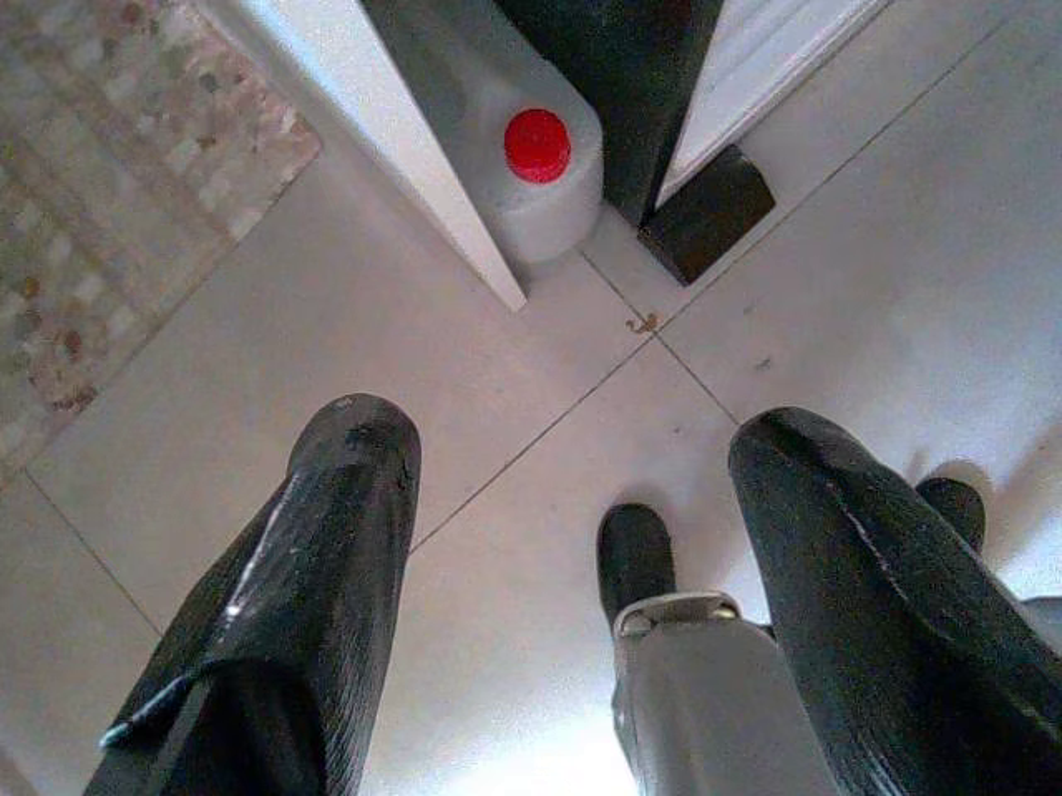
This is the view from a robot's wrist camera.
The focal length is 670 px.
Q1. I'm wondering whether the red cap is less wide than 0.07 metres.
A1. Yes.

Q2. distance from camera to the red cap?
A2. About 0.443 metres.

